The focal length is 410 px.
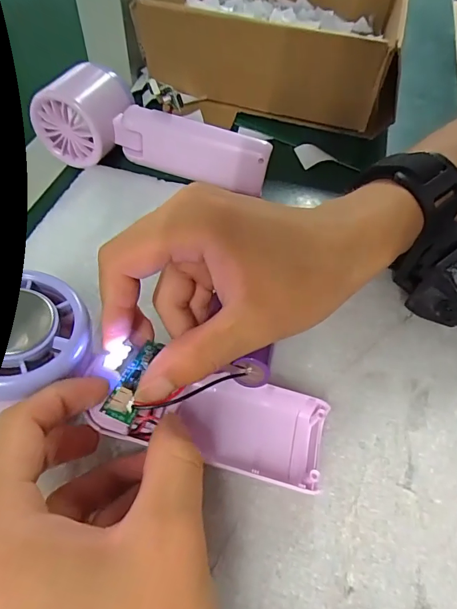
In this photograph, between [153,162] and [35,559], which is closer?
[35,559]

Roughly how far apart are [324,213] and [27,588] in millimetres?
173

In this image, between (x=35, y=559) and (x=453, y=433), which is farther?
(x=453, y=433)

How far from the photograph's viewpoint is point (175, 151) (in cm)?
28.6

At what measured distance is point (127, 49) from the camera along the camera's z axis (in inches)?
14.49

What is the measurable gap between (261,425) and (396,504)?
0.220 ft

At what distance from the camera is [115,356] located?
0.170 m

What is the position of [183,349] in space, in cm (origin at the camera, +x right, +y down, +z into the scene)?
(-1.8, 1.8, 16.1)

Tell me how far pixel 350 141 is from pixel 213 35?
0.455 ft

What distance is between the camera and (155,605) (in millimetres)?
101

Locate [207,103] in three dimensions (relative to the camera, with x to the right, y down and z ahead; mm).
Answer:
(-19, -181, 372)

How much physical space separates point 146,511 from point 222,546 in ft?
0.224

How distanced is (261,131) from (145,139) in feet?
0.371

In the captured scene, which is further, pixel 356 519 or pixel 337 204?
pixel 337 204

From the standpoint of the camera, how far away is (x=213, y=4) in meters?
0.425

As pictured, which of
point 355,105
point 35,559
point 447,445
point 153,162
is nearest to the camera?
point 35,559

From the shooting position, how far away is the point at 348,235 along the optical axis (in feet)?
0.607

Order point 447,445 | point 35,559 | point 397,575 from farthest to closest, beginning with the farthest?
point 447,445
point 397,575
point 35,559

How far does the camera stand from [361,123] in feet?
1.127

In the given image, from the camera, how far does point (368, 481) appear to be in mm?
186

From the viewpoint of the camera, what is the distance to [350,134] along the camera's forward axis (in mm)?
356

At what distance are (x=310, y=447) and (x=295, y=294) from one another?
0.245 feet

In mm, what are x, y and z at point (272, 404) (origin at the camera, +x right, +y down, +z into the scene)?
(21, 48, 196)
